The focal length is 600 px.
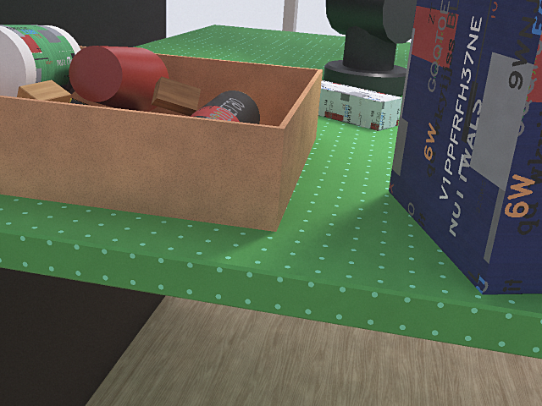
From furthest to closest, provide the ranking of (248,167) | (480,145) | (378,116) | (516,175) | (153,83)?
(378,116) > (153,83) > (248,167) > (480,145) > (516,175)

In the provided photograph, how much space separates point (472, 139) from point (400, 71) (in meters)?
0.578

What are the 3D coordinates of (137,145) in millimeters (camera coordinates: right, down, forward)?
(-93, -40, 422)

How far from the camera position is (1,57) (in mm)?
473

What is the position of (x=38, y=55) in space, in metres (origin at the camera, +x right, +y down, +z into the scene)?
(-0.190, -0.120, 0.492)

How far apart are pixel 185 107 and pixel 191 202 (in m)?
0.097

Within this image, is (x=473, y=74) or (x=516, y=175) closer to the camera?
(x=516, y=175)

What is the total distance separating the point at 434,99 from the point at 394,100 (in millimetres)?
295

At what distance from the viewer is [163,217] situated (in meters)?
0.436

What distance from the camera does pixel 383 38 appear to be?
2.903 feet

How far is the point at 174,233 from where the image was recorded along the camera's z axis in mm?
413

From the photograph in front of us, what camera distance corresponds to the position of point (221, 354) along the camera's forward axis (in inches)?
71.70

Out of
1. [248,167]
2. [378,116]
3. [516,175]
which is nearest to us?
[516,175]

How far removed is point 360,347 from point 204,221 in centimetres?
157.3

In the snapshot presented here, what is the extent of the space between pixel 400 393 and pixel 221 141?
4.853 feet

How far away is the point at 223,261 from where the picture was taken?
1.243ft

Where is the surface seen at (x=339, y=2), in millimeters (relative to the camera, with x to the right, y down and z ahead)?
(101, -299, 898)

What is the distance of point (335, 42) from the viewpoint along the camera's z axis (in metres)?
1.520

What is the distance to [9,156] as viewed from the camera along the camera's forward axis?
443mm

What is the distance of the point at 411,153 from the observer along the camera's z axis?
47.0 cm

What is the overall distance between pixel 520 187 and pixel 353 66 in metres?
0.615

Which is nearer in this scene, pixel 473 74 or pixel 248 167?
pixel 473 74

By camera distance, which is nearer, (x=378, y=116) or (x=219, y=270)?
(x=219, y=270)
